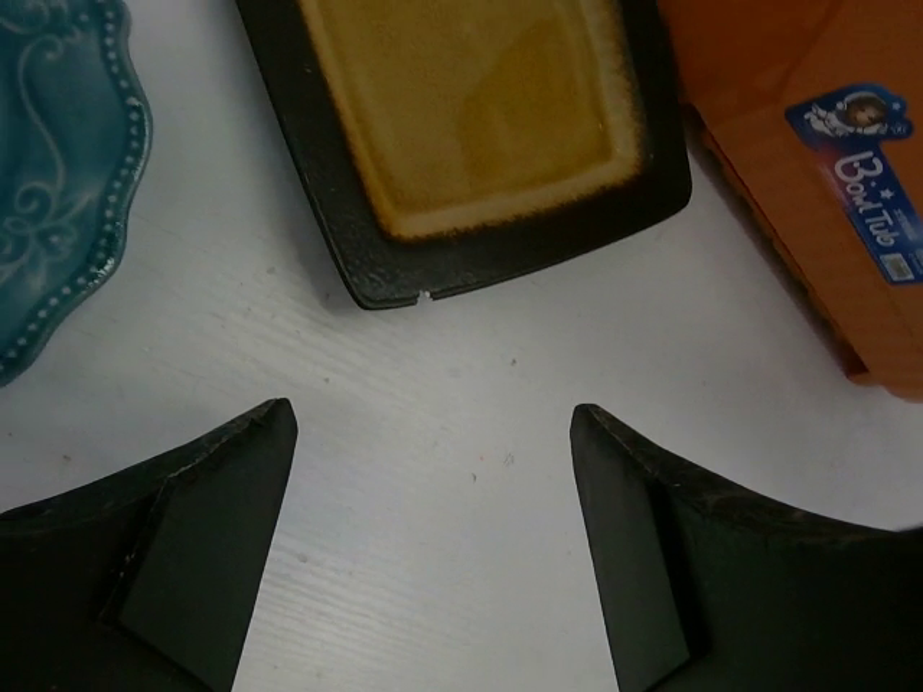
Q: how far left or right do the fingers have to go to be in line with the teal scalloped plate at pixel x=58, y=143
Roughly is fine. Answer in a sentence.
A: The TCP must translate sideways to align with the teal scalloped plate at pixel x=58, y=143, by 4 in left.
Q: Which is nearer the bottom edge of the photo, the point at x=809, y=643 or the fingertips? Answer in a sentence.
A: The point at x=809, y=643 is closer to the bottom edge than the fingertips.
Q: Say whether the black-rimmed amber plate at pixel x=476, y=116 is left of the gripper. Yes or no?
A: No.
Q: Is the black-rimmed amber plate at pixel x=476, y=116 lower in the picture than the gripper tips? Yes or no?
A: No.
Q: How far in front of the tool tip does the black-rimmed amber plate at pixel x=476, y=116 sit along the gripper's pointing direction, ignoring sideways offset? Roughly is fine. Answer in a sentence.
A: Along the tool axis, the black-rimmed amber plate at pixel x=476, y=116 sits beyond the tool tip by 6 in.
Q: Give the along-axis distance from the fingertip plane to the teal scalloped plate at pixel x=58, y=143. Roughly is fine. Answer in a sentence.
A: The forward offset of the teal scalloped plate at pixel x=58, y=143 from the gripper's fingertips along the approach axis is 3 in.
